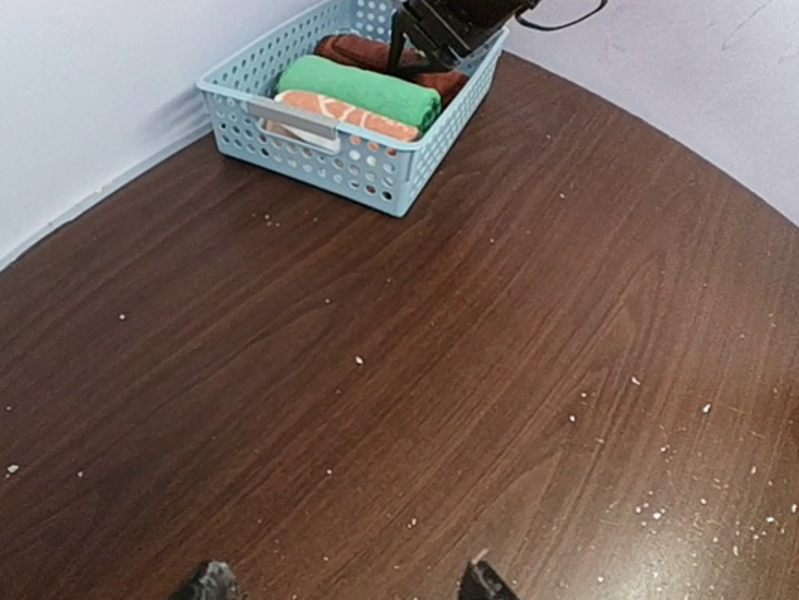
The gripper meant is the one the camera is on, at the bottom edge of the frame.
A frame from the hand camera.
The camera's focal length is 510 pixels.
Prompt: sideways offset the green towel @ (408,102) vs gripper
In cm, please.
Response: Right: 5.5 centimeters.

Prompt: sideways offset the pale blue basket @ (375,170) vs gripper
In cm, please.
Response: Right: 2.5 centimeters.

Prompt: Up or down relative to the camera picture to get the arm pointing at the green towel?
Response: Up.

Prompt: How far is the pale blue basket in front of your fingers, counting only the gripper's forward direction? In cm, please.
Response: About 32.9 centimeters.

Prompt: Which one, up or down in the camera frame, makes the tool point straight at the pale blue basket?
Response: Up.

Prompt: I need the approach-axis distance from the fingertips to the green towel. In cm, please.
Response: About 36.8 centimeters.

